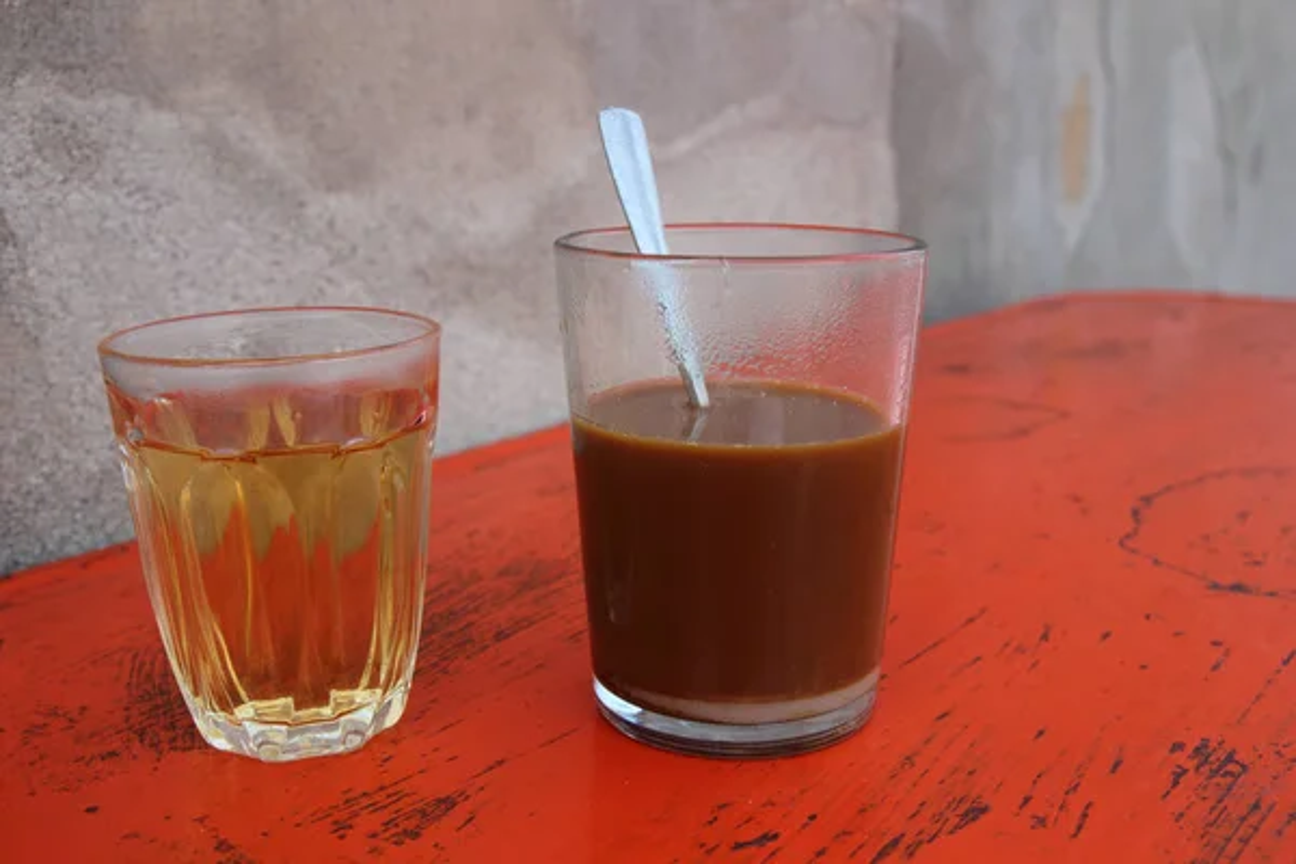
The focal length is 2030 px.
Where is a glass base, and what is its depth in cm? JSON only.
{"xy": [744, 735], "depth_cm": 42.8}
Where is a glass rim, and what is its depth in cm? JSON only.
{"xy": [791, 227], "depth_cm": 47.3}
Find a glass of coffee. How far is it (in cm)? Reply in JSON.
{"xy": [739, 476], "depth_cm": 41.6}
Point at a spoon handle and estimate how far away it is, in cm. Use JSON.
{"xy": [651, 236], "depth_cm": 44.7}
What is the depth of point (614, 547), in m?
0.436
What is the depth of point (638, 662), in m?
0.435
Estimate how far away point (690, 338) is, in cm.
42.5
